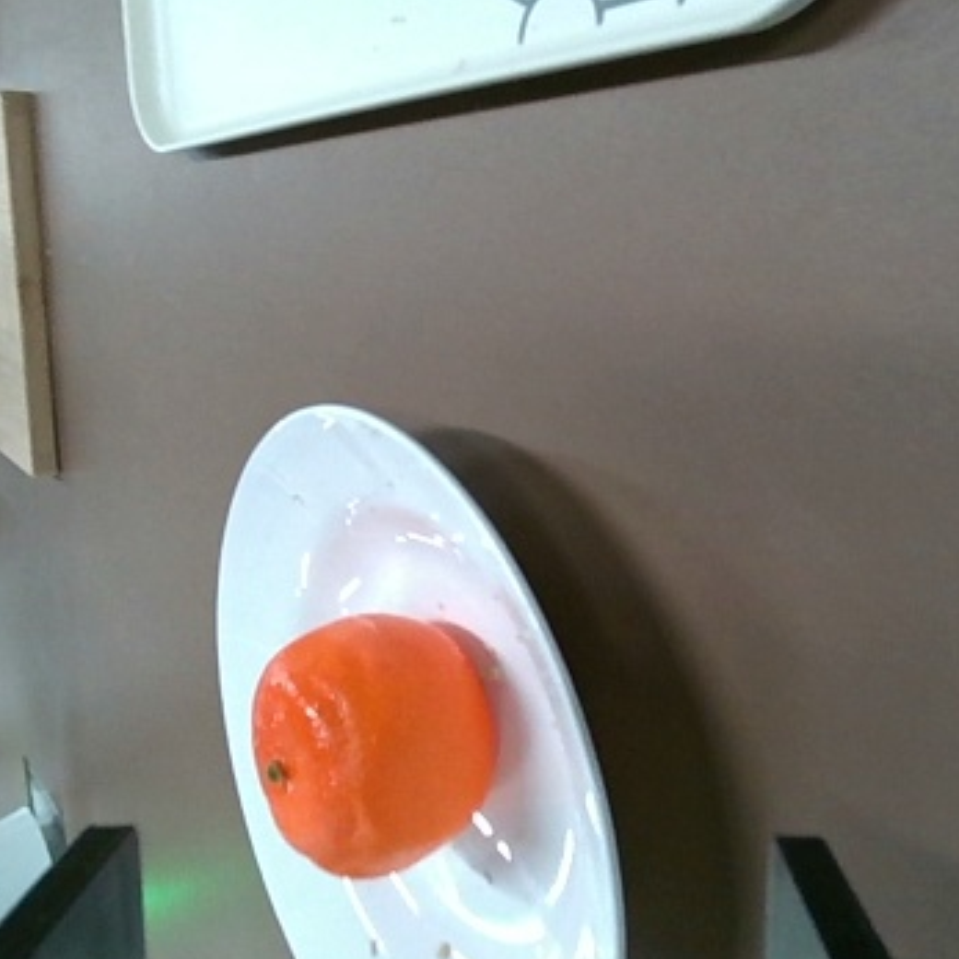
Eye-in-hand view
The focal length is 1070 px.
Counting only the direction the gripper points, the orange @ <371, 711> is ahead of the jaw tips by 12.1cm.
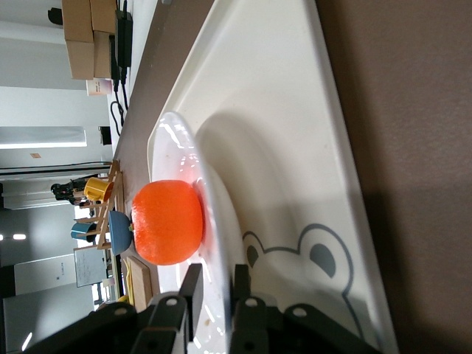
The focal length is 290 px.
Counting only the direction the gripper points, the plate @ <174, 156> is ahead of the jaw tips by 9.2cm.
